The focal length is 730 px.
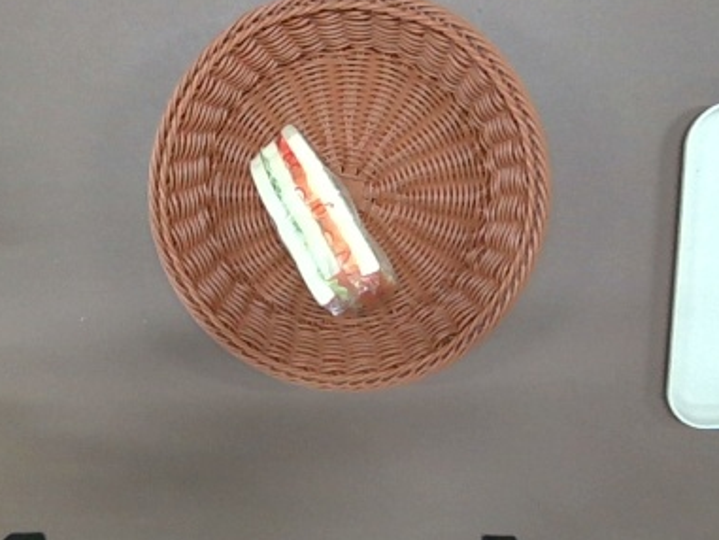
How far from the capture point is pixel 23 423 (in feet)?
2.035

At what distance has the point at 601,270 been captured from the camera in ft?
1.993

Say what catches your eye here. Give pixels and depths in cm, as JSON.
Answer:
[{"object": "sandwich", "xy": [319, 221], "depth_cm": 50.0}, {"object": "wicker basket", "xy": [461, 114], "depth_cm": 57.2}]

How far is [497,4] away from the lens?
1.885 feet

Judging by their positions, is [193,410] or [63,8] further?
[193,410]

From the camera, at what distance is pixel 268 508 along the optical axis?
0.636m

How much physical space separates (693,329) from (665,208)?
104 millimetres

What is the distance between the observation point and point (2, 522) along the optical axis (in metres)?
0.634

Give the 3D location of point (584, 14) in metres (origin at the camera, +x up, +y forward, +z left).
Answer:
(0.194, 0.577, -0.170)

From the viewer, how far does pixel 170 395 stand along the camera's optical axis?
0.619 meters

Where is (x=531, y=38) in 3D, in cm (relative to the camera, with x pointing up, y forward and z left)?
(17.7, 57.9, -13.1)

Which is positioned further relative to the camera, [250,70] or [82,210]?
[82,210]

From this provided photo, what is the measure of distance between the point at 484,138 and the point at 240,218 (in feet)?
0.653

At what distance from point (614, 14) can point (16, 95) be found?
47.1cm

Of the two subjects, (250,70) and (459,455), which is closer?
(250,70)

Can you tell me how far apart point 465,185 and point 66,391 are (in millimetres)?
377

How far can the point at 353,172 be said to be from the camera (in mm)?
576

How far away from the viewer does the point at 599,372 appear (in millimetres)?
621
